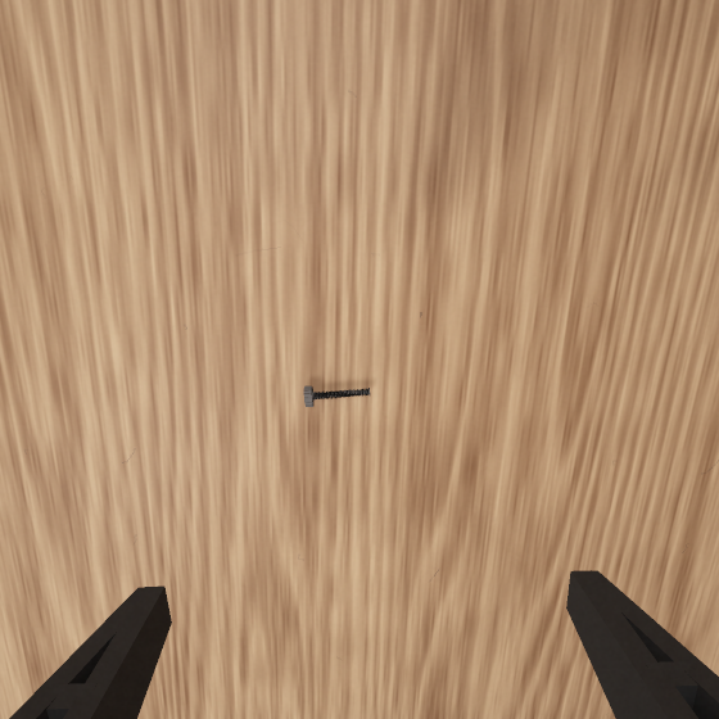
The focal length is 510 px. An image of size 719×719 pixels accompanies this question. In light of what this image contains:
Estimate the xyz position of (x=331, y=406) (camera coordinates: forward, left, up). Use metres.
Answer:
(0.180, 0.010, -0.016)

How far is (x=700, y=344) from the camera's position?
0.17 m

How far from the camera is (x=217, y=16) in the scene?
14.4 cm

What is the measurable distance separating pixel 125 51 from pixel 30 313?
0.09 metres

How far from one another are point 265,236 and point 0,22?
0.09 meters

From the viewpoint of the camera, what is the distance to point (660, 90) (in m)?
0.15

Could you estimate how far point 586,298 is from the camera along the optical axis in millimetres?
170

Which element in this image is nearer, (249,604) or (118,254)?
(118,254)

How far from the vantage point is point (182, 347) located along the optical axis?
0.17 meters

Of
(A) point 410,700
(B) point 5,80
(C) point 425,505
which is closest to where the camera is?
(B) point 5,80

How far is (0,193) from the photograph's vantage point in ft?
0.52

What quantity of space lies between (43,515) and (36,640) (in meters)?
0.06

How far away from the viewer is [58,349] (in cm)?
17.2

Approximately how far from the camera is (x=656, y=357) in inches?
6.95

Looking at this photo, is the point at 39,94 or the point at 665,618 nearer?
the point at 39,94

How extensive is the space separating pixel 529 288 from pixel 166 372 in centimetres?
12.5

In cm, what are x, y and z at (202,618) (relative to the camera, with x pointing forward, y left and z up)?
(20.7, 6.3, -10.4)

